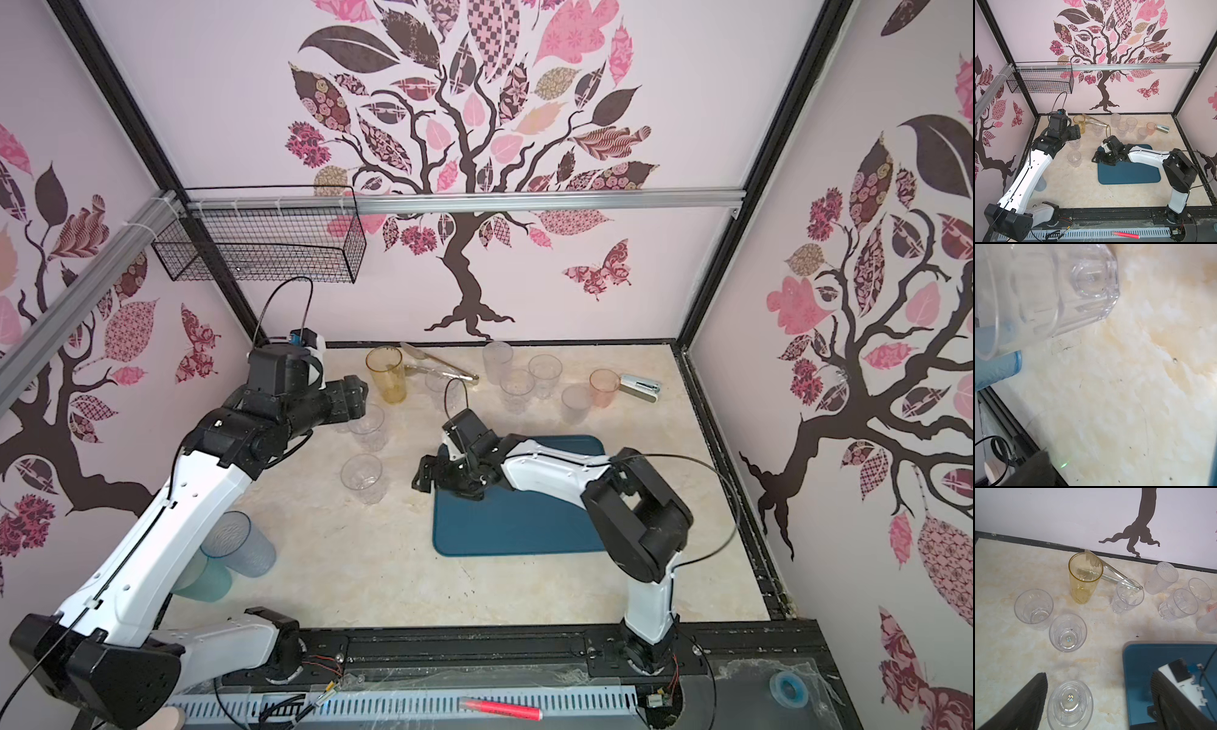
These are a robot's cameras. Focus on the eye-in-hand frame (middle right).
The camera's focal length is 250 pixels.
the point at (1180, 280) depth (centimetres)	15
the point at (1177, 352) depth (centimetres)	16
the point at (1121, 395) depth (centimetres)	23
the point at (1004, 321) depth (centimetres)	16
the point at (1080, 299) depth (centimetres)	18
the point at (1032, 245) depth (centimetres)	15
